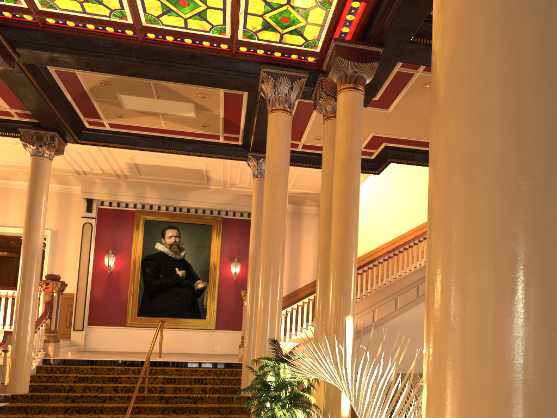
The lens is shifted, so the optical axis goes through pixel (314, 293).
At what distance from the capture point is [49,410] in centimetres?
841

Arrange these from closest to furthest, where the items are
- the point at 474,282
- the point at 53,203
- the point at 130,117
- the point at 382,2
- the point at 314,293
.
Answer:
1. the point at 474,282
2. the point at 382,2
3. the point at 130,117
4. the point at 314,293
5. the point at 53,203

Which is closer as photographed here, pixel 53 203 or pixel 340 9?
pixel 340 9

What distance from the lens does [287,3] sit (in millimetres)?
5733

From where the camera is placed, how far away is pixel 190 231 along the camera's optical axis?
46.9 ft

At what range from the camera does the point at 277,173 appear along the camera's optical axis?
21.8 feet

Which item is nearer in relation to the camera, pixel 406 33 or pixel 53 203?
pixel 406 33

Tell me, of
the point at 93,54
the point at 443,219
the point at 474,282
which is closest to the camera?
the point at 474,282

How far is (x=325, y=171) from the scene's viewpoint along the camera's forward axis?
22.5ft

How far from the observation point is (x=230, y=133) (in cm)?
957

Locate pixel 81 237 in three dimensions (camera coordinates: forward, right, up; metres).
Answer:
(13.59, -6.76, 1.60)

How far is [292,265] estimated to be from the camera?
15082 mm

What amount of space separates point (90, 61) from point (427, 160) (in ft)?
21.8

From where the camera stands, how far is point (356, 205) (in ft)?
19.6

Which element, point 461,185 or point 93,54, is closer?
point 461,185

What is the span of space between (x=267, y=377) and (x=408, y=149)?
609 centimetres

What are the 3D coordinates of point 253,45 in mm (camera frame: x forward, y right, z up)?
(6548, -914, 3422)

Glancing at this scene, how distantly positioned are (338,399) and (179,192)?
10.2 m

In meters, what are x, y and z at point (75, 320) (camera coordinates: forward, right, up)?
(13.38, -6.77, -0.78)

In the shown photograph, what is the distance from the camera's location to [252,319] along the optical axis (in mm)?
9574

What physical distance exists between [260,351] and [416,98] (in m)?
4.94

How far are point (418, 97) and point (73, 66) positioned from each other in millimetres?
5313

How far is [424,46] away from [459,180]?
5.85 metres
